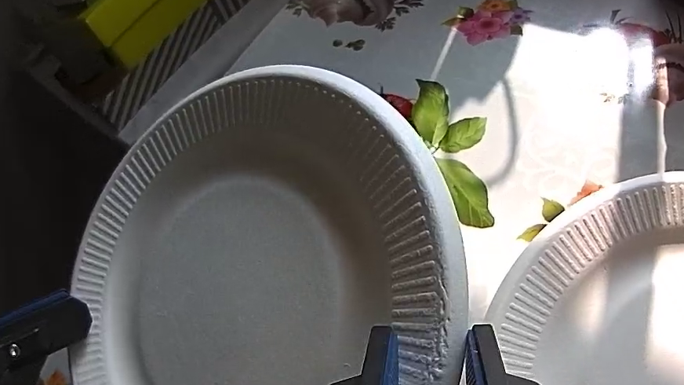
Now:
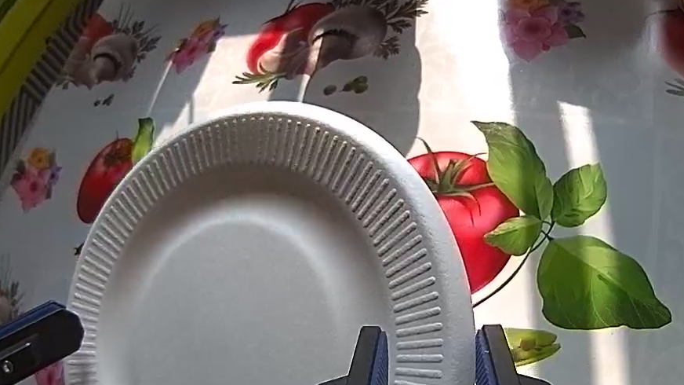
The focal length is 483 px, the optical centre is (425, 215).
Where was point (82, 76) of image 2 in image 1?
[320, 8]
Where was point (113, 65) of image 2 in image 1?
[360, 8]
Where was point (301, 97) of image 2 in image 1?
[662, 125]
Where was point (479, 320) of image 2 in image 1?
out of view
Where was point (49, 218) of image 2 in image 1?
hidden
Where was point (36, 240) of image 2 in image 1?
hidden
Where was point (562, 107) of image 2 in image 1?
out of view
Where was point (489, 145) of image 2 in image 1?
out of view
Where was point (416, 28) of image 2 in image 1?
out of view
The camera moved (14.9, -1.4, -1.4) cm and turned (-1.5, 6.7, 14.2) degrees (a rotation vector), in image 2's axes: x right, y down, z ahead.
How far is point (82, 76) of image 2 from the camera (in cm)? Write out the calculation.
Match in image 1: (320, 8)
Lens distortion: too large to triangulate
Depth by eye ~ 33.8 cm
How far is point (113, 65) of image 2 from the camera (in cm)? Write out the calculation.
Match in image 1: (360, 8)
Lens distortion: too large to triangulate
Depth by eye ~ 35.1 cm
